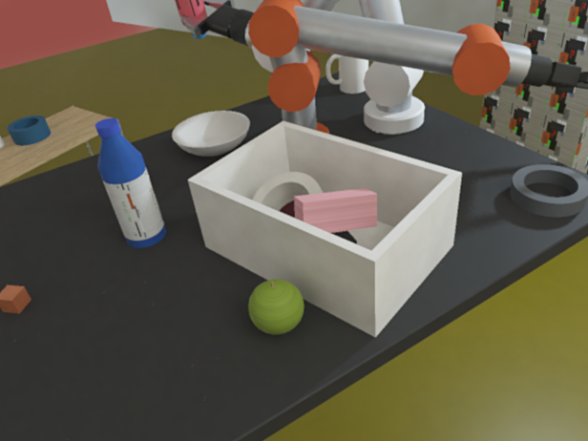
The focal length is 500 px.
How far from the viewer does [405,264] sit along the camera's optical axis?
590 millimetres

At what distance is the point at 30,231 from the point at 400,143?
0.669 metres

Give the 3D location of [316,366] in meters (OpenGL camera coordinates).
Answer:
(0.025, -0.165, -0.570)

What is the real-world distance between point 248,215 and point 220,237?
9.6cm

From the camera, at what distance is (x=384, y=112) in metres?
0.982

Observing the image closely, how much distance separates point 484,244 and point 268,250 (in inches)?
11.93

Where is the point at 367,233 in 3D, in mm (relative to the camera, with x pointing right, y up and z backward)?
(109, -19, -743)

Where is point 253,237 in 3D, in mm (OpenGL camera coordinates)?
(-53, -22, -655)

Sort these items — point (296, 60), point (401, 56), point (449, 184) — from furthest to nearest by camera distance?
1. point (296, 60)
2. point (401, 56)
3. point (449, 184)

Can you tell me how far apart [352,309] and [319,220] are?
11.8cm

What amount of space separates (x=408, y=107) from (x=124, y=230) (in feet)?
1.880

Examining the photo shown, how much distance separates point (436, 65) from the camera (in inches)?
30.59

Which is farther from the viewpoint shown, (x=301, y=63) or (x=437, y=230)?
(x=301, y=63)

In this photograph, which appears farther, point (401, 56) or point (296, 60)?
point (296, 60)

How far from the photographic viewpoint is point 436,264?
68.0 cm

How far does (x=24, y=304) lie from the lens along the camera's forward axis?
69.3 cm

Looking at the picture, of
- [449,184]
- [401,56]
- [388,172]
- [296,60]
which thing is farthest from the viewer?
[296,60]

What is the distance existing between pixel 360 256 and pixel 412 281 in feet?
0.425

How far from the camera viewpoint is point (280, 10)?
776 mm

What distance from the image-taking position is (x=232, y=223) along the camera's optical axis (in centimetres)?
67.2

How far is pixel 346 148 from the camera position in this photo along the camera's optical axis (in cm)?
72.8

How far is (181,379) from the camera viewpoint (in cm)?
57.4
